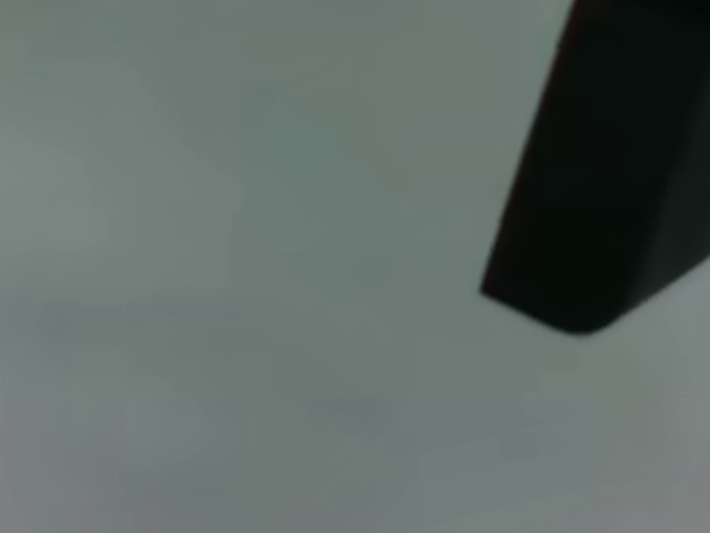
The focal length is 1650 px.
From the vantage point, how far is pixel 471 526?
0.198m

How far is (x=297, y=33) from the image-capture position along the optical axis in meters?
0.209

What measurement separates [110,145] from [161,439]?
0.123 ft

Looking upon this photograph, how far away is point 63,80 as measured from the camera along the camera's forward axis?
20.7cm

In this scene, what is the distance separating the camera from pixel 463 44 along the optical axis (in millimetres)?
210

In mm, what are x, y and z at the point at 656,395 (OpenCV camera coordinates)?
(36, 15, 202)

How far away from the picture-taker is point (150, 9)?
0.686 ft

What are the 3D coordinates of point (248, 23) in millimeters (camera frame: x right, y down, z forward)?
(-13, -31, 209)

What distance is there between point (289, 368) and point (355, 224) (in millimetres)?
20

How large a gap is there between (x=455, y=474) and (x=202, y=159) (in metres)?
0.049

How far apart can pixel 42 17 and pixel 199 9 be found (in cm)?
2.0

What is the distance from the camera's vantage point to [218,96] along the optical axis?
0.207 metres

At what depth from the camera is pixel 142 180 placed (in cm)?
20.4

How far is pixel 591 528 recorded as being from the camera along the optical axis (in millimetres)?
198

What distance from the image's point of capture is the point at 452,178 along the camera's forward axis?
207 millimetres

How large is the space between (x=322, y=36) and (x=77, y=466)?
6.2 cm

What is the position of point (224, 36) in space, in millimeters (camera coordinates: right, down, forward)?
(-17, -29, 209)
